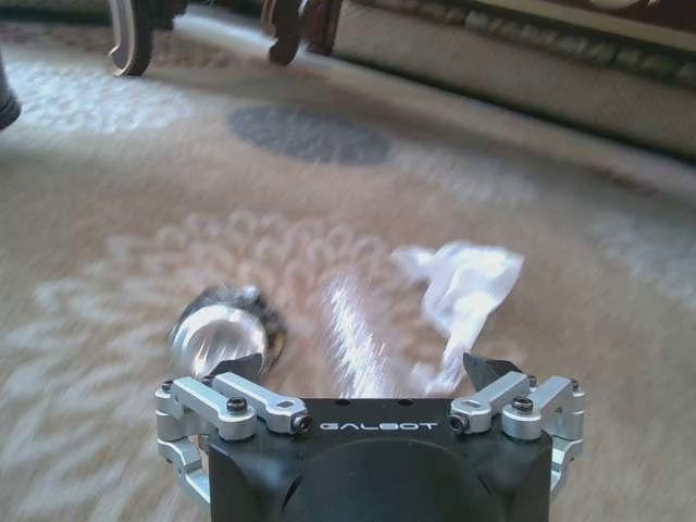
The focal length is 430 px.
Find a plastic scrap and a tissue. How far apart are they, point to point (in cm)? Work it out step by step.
Plastic scrap: at (353, 331), depth ~ 39.9 cm
Tissue: at (461, 286), depth ~ 45.4 cm
Gap in the image plane ~ 12.3 cm
Depth gap = 45.4 - 39.9 = 5.5 cm
Total distance = sqrt(gap in the image plane**2 + depth gap**2) = sqrt(12.3**2 + 5.5**2) = 13.5 cm
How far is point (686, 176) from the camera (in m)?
1.40
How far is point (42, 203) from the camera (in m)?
0.48
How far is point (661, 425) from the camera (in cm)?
38.5
